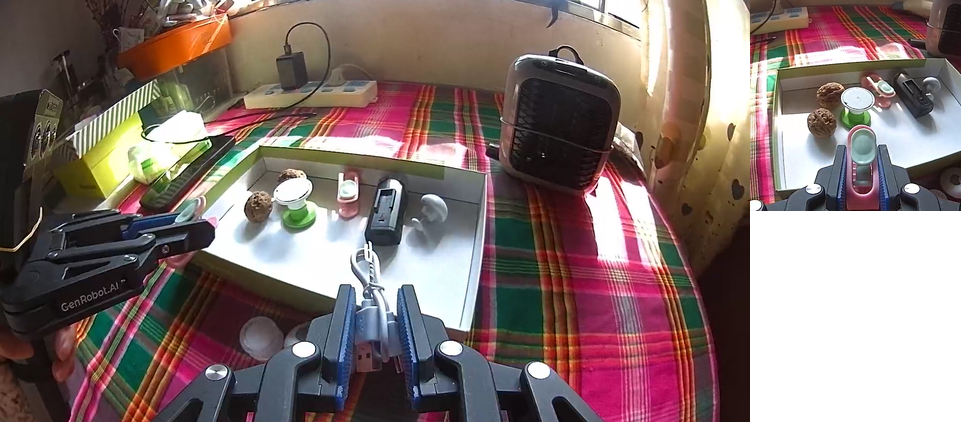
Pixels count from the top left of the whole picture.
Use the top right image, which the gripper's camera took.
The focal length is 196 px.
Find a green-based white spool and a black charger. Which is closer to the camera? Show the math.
Green-based white spool: at (857, 107), depth ≈ 19.0 cm
Black charger: at (913, 94), depth ≈ 23.2 cm
Compare the depths: 19.0 < 23.2
Closer: green-based white spool
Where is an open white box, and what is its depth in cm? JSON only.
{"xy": [956, 88], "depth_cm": 26.1}
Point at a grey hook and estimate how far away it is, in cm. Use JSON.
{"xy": [931, 85], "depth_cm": 25.4}
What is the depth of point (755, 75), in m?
0.26
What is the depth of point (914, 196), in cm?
7.3
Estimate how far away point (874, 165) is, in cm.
10.4
